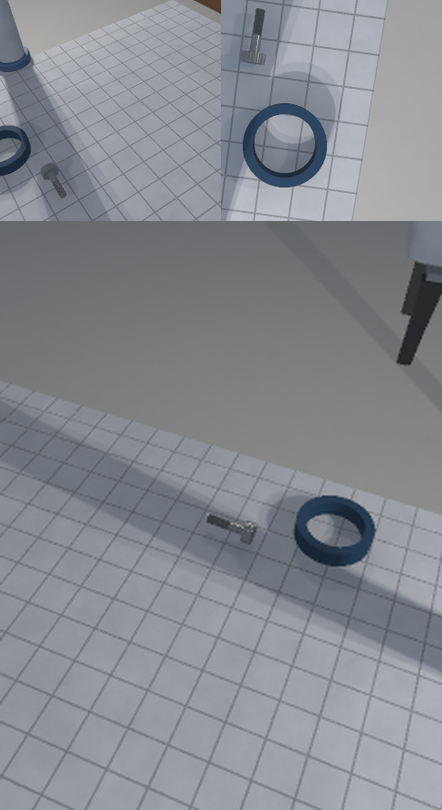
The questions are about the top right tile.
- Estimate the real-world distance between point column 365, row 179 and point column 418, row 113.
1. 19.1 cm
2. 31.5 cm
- 2. 31.5 cm
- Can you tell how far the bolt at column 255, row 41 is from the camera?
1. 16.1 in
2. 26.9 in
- 1. 16.1 in
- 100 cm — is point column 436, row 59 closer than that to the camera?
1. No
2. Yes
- 1. No
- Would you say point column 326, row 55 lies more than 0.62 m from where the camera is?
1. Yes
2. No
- 2. No
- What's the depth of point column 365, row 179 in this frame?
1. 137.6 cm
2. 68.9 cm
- 1. 137.6 cm
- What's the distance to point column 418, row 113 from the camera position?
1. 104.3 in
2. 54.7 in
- 2. 54.7 in
